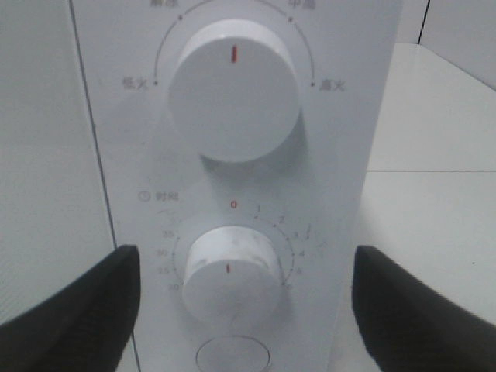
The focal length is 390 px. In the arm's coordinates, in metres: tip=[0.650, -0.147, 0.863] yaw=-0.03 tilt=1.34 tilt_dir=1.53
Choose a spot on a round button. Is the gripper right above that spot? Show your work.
Round button: at (235, 100)
Where the gripper would land: below the picture
Error right in the picture ≈ -0.006 m
Error up in the picture ≈ 0.017 m
Picture right, in the arm's axes = (cos(yaw), sin(yaw)) = (cos(-0.03), sin(-0.03)) = (1.000, -0.030)
Picture up, in the arm's axes = (-sin(yaw), cos(yaw)) = (0.030, 1.000)
Move = error right × picture right + error up × picture up = -0.006 × (1.000, -0.030) + 0.017 × (0.030, 1.000) = (-0.005, 0.017) m
Goal = tip + move = (0.650, -0.147) + (-0.005, 0.017) = (0.645, -0.130) m
Length of the move = √((-0.005)² + 0.017²) = 0.018 m
Lined up (within 0.02 m)? 0.018 < 0.02, so yes
